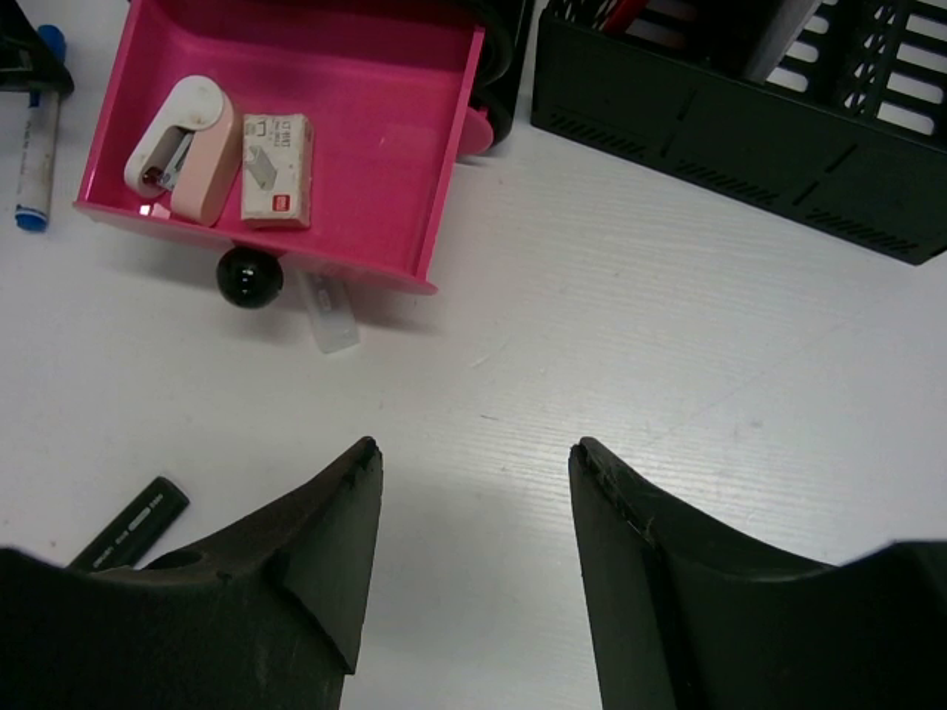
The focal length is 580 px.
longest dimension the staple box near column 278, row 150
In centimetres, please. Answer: Probably 5.5 cm.
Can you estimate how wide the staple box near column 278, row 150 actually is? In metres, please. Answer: It measures about 0.031 m.
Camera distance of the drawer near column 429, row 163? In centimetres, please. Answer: Estimated at 28.9 cm.
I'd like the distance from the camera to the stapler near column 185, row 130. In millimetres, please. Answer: About 277 mm.
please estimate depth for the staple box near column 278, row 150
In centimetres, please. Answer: It's 28.0 cm away.
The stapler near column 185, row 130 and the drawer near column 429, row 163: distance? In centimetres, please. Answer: My estimate is 11.8 cm.
